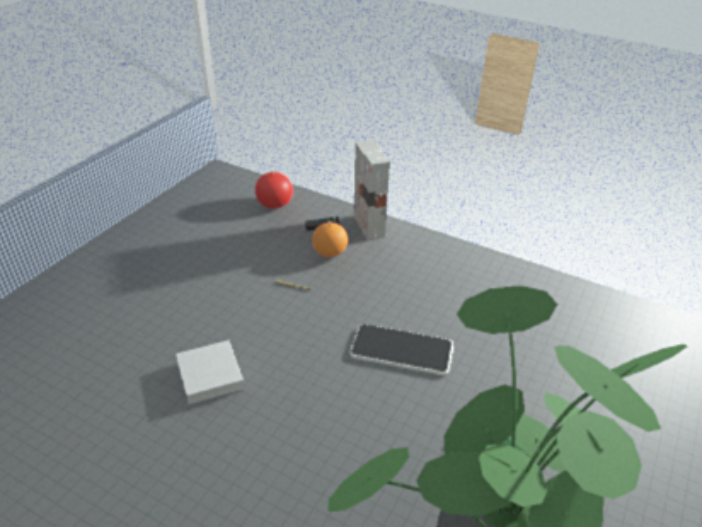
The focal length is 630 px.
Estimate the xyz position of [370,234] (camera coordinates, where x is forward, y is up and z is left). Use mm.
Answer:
(1246, 56, -39)

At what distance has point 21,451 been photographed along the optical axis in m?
0.856

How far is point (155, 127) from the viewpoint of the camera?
1.296 metres

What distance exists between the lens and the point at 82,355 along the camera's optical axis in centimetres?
99.6

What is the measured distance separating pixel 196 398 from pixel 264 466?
154 millimetres

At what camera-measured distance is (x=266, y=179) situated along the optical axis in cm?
129.1

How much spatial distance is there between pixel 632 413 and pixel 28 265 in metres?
1.015

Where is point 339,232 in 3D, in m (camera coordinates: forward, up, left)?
(1.176, 0.055, 0.020)

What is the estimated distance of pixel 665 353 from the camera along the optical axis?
586mm

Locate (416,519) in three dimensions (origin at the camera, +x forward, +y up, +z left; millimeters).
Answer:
(784, -323, -83)

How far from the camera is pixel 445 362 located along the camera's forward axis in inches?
38.82

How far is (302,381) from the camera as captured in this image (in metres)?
0.962

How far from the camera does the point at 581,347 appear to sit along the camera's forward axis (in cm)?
102.9

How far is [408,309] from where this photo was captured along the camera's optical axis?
1.094 meters
